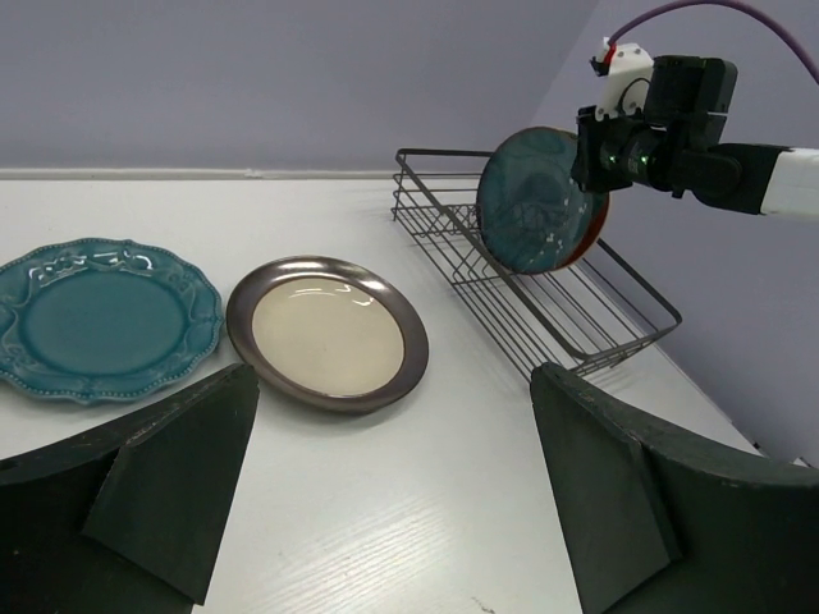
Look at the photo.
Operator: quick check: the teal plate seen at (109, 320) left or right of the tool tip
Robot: left
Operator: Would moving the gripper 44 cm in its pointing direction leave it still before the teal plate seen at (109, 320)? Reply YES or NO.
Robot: NO
